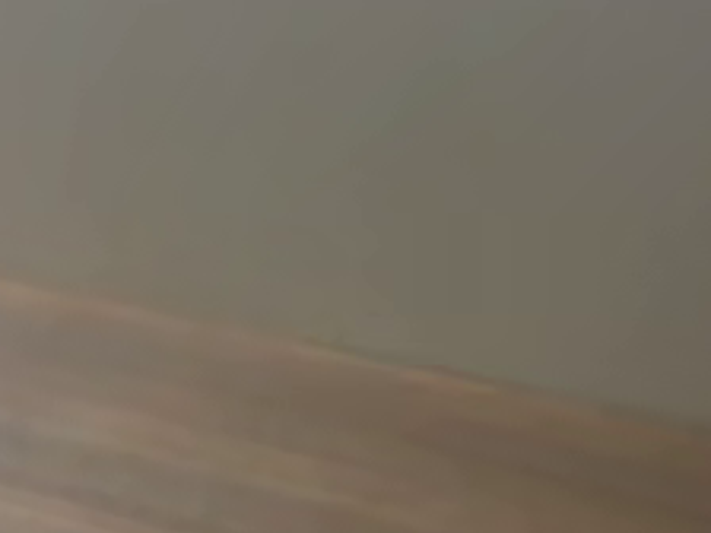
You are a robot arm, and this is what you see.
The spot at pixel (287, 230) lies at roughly 63.1 cm from the camera.
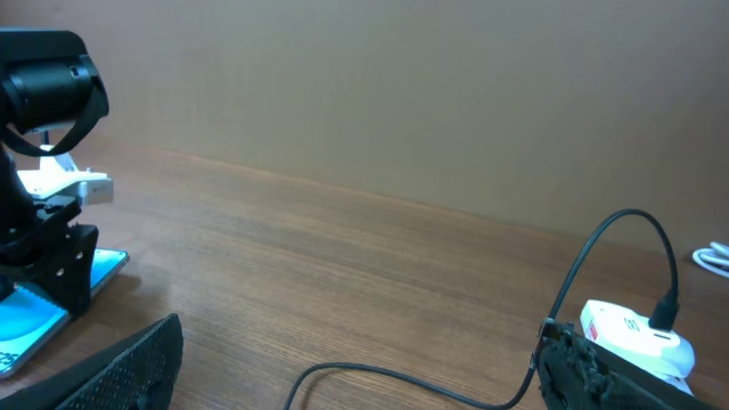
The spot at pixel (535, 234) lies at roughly 55.5 cm from the camera.
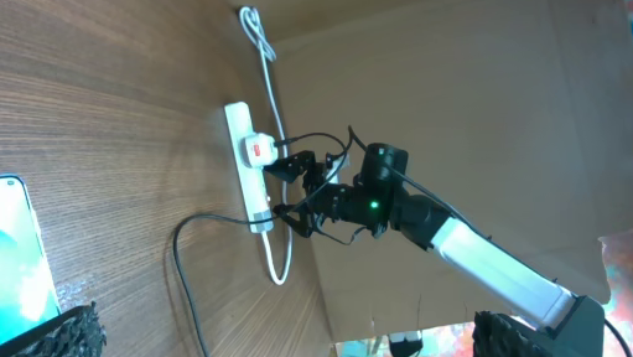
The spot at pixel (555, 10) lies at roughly 86.3 cm from the camera.
